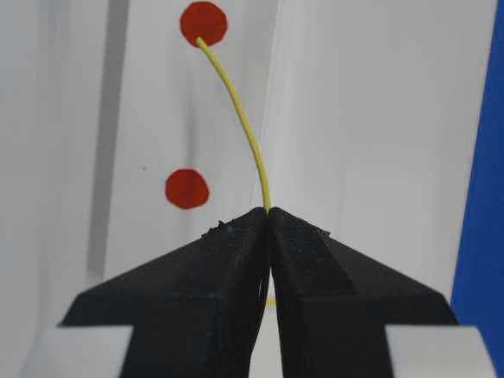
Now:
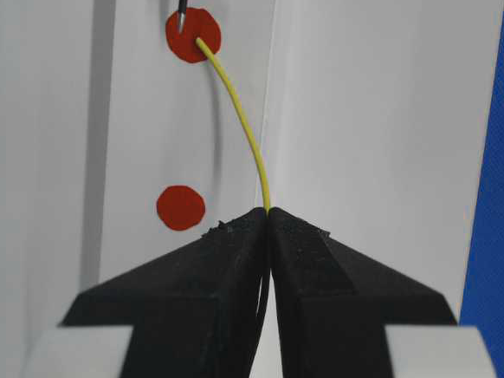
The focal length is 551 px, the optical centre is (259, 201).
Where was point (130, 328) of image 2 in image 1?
on the gripper
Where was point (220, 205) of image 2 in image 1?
[241, 20]
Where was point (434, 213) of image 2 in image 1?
[446, 44]
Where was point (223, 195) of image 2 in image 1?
[245, 9]
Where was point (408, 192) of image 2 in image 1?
[422, 22]
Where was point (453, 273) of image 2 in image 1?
[463, 107]
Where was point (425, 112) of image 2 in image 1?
out of view
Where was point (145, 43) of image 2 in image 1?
out of view
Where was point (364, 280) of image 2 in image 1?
on the gripper
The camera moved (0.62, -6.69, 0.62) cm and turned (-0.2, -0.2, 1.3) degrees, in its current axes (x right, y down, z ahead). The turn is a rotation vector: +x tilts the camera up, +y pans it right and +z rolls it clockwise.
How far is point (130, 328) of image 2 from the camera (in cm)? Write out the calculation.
In image 1: it moves with the camera, so can't triangulate
Estimated depth ~ 7.0 cm
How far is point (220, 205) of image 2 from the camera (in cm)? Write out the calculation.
In image 1: (241, 20)
Lens distortion: small
Corrected for the turn = (241, 20) rotated by (0.2, 0.2, -1.3) degrees = (239, 18)
Parallax in y = 18 - 205 = -187 px
Pixels from centre = 18 - 201 = -183 px
Depth = (focal length * move down - pixels from centre * move ahead) / parallax = (551 * (-6.69) - (-183) * 0.62) / (-187) = (-3686.19 - (-113.46)) / (-187) = -3572.73 / (-187) = 19.1 cm
